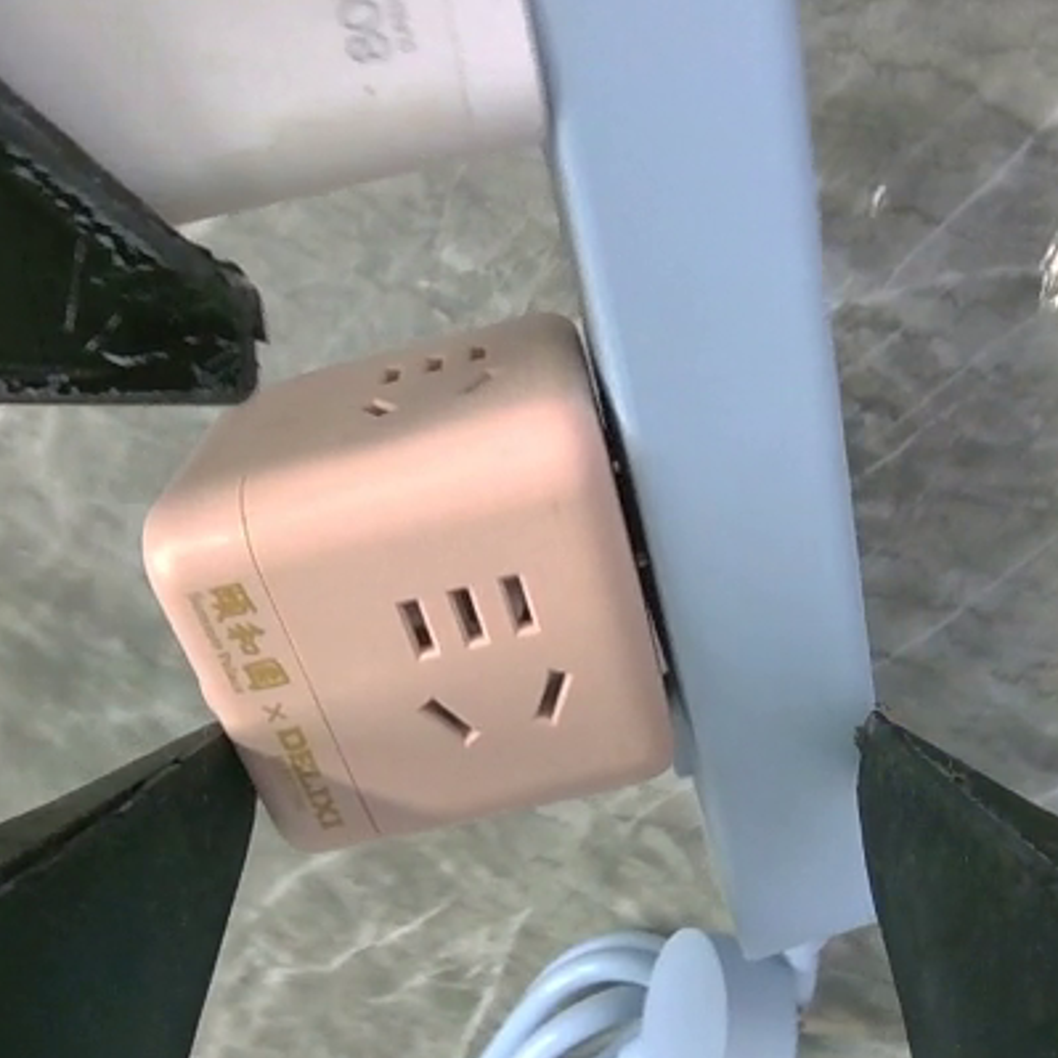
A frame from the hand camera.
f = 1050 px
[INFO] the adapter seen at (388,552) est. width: 5.6cm
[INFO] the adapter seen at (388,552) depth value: 12.0cm
